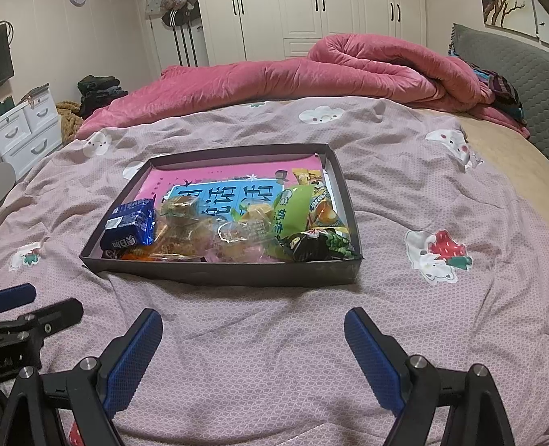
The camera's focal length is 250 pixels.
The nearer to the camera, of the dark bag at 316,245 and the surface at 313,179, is the dark bag at 316,245.
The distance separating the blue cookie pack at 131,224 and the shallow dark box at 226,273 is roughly 11.5 cm.
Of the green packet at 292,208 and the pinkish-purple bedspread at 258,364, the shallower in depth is the pinkish-purple bedspread.
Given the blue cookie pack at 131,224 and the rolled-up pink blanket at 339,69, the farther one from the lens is the rolled-up pink blanket.
